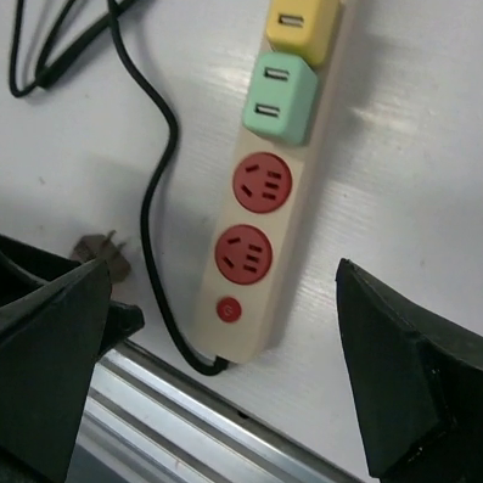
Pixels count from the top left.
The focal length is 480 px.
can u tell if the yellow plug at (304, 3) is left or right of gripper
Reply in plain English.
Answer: I'd say right.
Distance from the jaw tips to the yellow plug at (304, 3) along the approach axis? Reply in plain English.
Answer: Something like 0.142 meters.
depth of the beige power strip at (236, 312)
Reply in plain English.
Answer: Close to 0.292 meters.
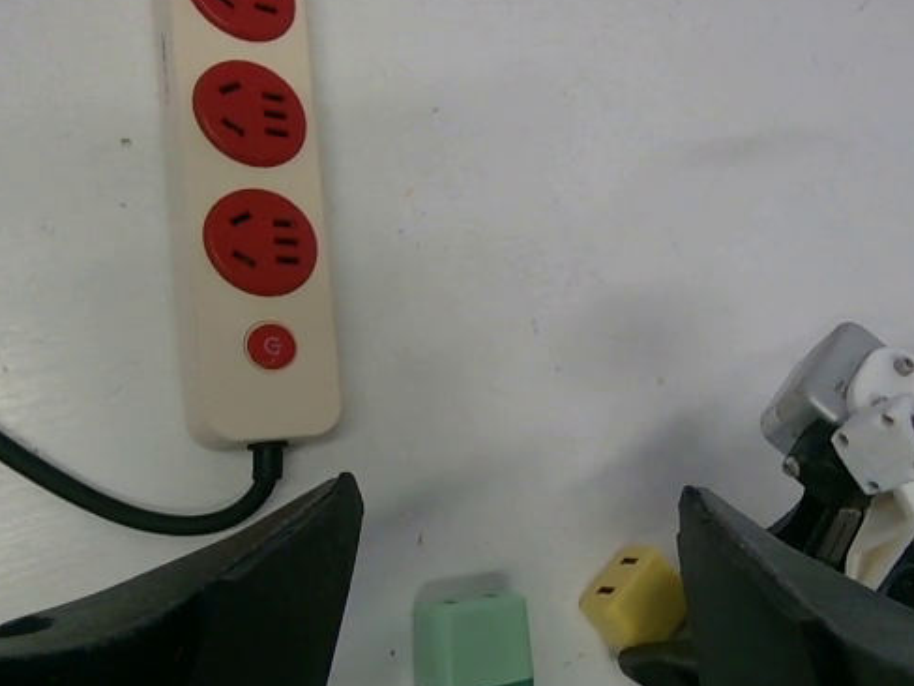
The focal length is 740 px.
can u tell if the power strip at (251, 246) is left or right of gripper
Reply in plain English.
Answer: I'd say left.
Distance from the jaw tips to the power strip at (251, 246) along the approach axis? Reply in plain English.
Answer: Something like 0.112 meters.
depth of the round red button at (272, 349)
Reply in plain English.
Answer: Close to 0.241 meters.
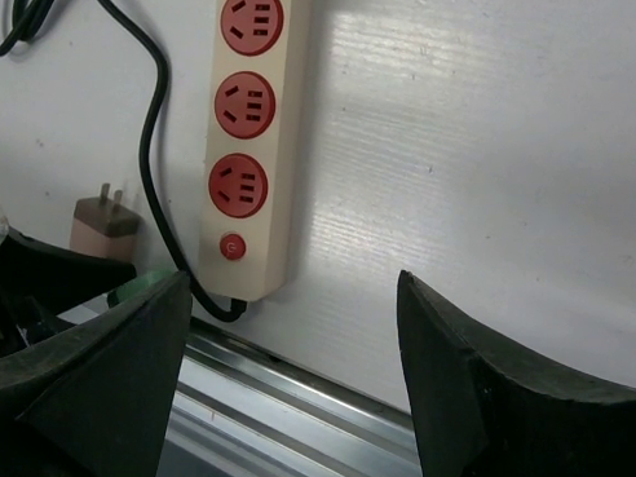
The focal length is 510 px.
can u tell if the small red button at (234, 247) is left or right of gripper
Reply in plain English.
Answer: I'd say left.
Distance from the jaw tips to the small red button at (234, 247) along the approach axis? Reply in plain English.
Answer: Something like 0.095 meters.
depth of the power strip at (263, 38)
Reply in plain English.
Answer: Close to 0.269 meters.
